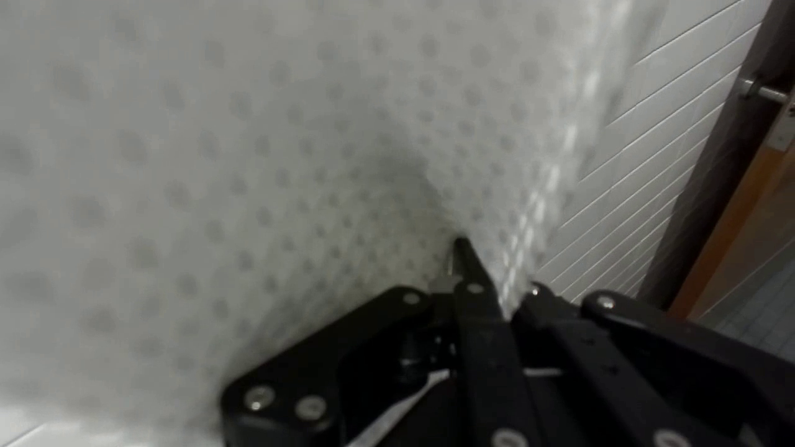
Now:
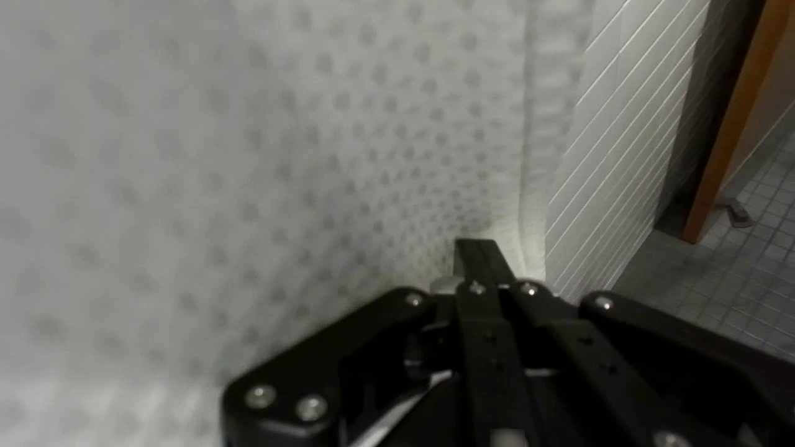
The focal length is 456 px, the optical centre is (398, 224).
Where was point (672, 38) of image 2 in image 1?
[659, 187]
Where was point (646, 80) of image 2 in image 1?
[631, 217]
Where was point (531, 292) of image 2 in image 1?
on the gripper
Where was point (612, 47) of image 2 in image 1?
[608, 182]
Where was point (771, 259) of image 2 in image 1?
hidden
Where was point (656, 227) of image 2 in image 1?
hidden
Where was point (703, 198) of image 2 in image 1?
hidden
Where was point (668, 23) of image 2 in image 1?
[658, 174]
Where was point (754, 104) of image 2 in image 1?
[720, 264]
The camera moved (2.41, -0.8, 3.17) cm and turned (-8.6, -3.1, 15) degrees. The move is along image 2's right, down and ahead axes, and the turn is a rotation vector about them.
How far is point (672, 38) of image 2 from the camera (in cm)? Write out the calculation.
Match in image 1: (659, 187)
Lens distortion: small
Corrected for the turn = (659, 187) rotated by (8.6, 3.1, -15) degrees = (674, 40)
Shift in x = 674 - 672 = 2 px, too small to triangulate
Estimated depth ≈ 79.6 cm
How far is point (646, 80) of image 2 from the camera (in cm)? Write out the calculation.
Match in image 1: (631, 217)
Lens distortion: small
Corrected for the turn = (631, 217) rotated by (8.6, 3.1, -15) degrees = (649, 80)
Shift in x = 649 - 646 = 3 px, too small to triangulate
Estimated depth ≈ 81.2 cm
